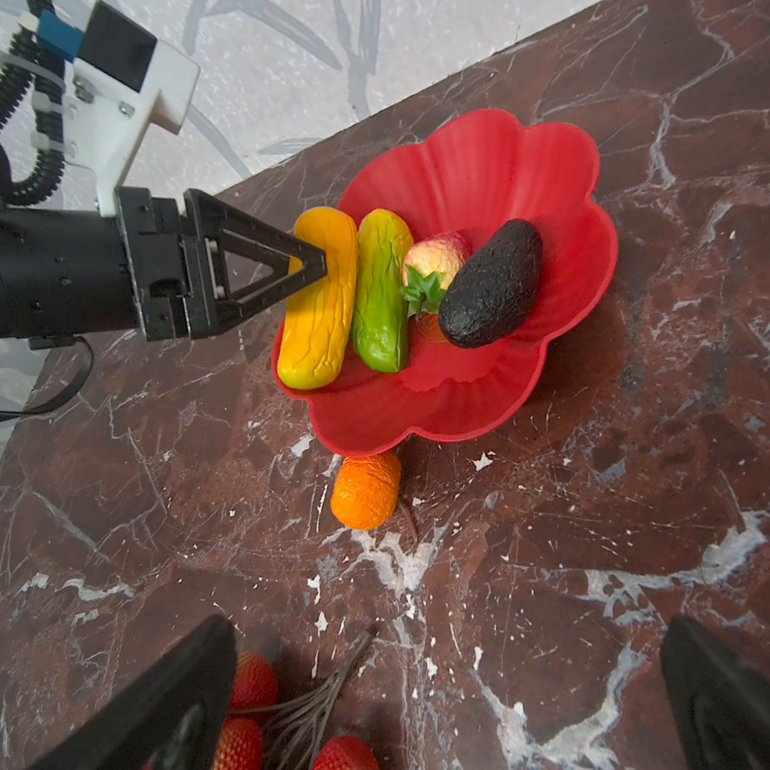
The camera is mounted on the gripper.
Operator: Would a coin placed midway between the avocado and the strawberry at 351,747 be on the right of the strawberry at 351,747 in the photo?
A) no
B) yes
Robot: B) yes
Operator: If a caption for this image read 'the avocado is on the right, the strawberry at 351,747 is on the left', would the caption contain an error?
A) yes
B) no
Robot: B) no
